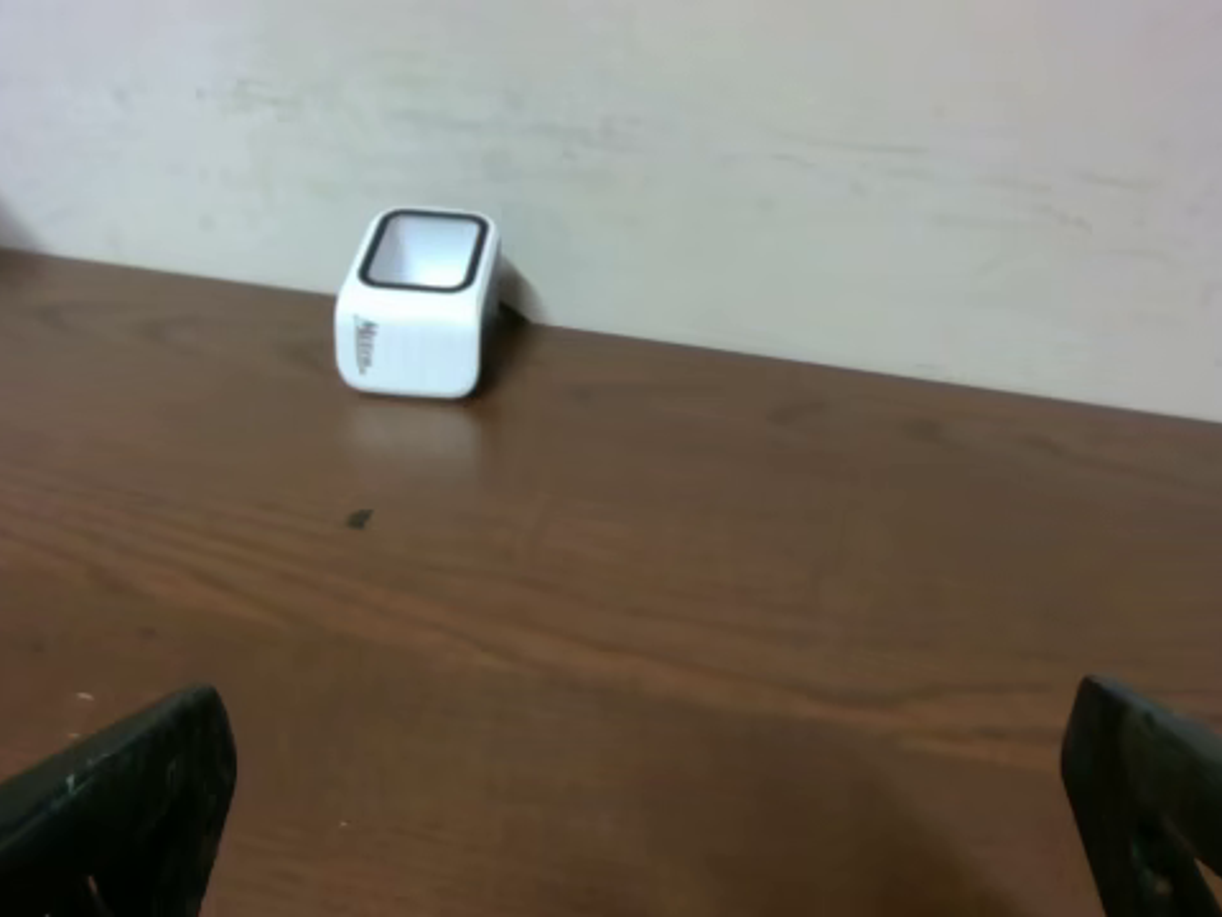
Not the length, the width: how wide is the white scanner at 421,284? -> My estimate is 9.0cm.
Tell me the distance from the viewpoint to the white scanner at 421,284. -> About 49.9cm from the camera.
